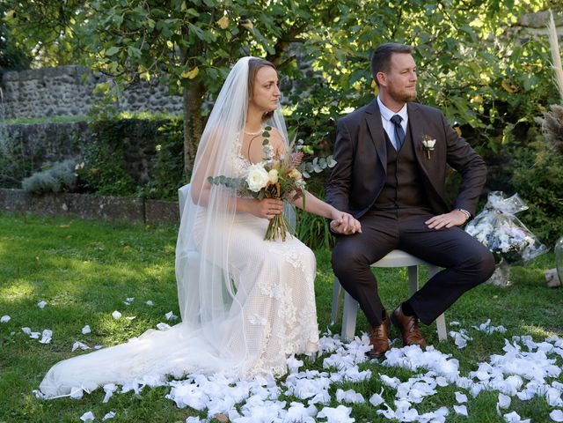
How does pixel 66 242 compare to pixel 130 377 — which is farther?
pixel 66 242

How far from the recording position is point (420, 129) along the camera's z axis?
12.7ft

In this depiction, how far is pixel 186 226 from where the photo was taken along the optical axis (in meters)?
3.79

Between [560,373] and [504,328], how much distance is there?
80 cm

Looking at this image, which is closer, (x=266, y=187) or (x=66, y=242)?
(x=266, y=187)

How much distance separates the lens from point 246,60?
3688 millimetres

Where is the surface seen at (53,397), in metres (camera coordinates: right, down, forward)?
(-1.07, 0.86, 3.02)

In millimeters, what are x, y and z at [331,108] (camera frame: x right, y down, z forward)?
(516, -1065, 6715)

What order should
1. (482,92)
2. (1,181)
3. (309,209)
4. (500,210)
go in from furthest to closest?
1. (1,181)
2. (482,92)
3. (500,210)
4. (309,209)

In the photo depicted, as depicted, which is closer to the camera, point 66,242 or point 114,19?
point 114,19

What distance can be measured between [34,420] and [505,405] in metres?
2.03

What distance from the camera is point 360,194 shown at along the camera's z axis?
12.7 ft

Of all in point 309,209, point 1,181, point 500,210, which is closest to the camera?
point 309,209

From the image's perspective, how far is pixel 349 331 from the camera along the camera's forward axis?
12.3 ft

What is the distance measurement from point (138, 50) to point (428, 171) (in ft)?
8.42

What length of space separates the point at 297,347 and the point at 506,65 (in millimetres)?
4325

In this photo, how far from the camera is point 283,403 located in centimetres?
284

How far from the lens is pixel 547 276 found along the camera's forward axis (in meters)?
4.95

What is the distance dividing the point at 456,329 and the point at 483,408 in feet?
4.15

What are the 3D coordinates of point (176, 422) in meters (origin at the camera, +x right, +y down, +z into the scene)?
(-0.44, 0.89, 2.73)

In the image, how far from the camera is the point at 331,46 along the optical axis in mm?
5895

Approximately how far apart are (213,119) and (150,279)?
81.3 inches

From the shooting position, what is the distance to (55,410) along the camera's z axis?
9.55 ft
